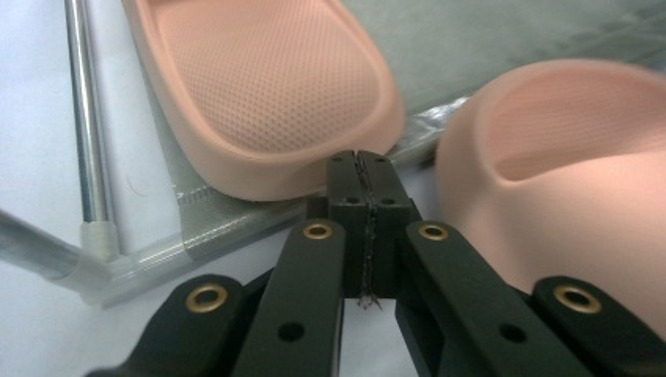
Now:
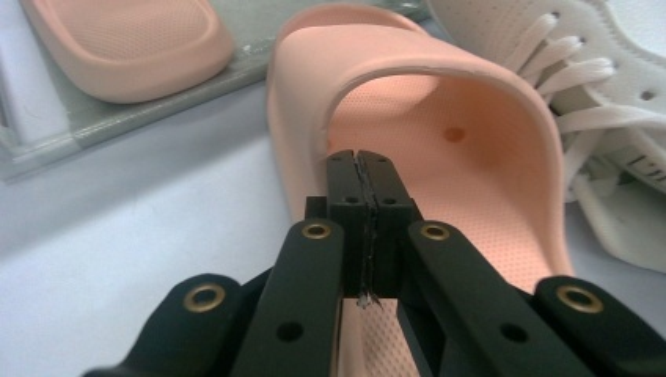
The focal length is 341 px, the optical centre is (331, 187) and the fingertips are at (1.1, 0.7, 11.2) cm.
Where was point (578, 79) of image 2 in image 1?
out of view
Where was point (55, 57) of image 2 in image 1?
[170, 123]
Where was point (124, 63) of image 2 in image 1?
[266, 157]
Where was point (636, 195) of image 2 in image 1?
out of view
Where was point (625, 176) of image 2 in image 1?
out of view
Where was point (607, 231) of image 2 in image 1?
out of view
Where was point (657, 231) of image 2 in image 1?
out of view
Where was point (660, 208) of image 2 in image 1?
out of view
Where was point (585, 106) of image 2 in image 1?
out of view
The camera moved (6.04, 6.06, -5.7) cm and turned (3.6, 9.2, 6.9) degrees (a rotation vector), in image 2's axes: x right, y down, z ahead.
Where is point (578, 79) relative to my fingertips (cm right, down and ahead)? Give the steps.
In image 1: out of view, so can't triangulate
Depth ≈ 12.9 cm
Right of the camera ≈ 9.5 cm
Down from the camera ≈ -4.2 cm
Offset = (right, down, depth) - fingertips = (9.5, -4.2, 12.9) - (1.1, 0.7, 11.2) = (8.4, -4.9, 1.7) cm
Would closing now pinch that exact spot? no
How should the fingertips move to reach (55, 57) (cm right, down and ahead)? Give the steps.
In image 1: (170, 123)
Lens distortion: small
Without the rotation = (170, 123) rotated by (-3.6, -9.2, -6.9) degrees = (93, 165)
Disparity in y = 165 - 57 = 108 px
Pixels from centre = 165 - 187 = -22 px
Depth = (focal length · move down - pixels from centre · move ahead) / disparity = (341 · 6.06 - (-22) · (-5.7)) / 108 = (2066.46 - 125.4) / 108 = 1941.06 / 108 = 18.0 cm
Right of the camera ≈ -14.7 cm
Down from the camera ≈ -7.0 cm
Offset = (right, down, depth) - fingertips = (-14.7, -7.0, 18.0) - (1.1, 0.7, 11.2) = (-15.8, -7.7, 6.8) cm
Would closing now pinch that exact spot? no
